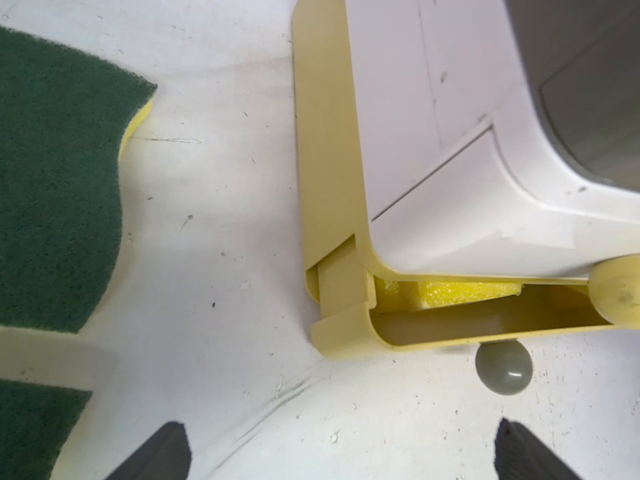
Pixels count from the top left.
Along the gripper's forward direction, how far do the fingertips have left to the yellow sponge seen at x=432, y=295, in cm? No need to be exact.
8 cm.
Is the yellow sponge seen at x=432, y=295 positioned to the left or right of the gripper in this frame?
Right.
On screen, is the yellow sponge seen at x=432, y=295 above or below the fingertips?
Above.
